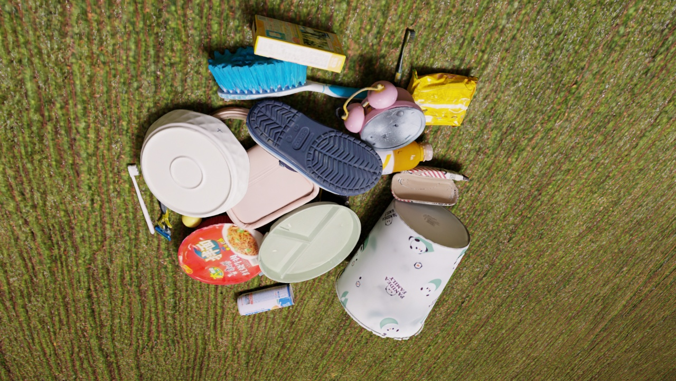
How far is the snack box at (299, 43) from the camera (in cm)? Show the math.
Edges: (253, 35), (345, 55)
Real span parallel to the image plane ≈ 14.8 cm
Span in pixels = √((345 − 253)² + (55 − 35)²) = 94 px
Focal length ≈ 480 px
Depth = focal length × real span / span in pixels = 480 × 14.8 / 94 = 75.6 cm
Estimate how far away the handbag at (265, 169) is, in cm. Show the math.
Edges: (214, 111), (300, 206)
Real span parallel to the image plane ≈ 24.0 cm
Span in pixels = √((300 − 214)² + (206 − 111)²) = 128 px
Depth = focal length × real span / span in pixels = 480 × 24.0 / 128 = 90.0 cm
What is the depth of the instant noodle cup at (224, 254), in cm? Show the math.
Edges: (177, 250), (258, 250)
Real span parallel to the image plane ≈ 17.4 cm
Span in pixels = 258 − 177 = 81 px
Depth = focal length × real span / span in pixels = 480 × 17.4 / 81 = 103.1 cm
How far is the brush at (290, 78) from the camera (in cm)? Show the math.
Edges: (217, 89), (358, 89)
Real span parallel to the image plane ≈ 24.1 cm
Span in pixels = 358 − 217 = 141 px
Depth = focal length × real span / span in pixels = 480 × 24.1 / 141 = 82.0 cm
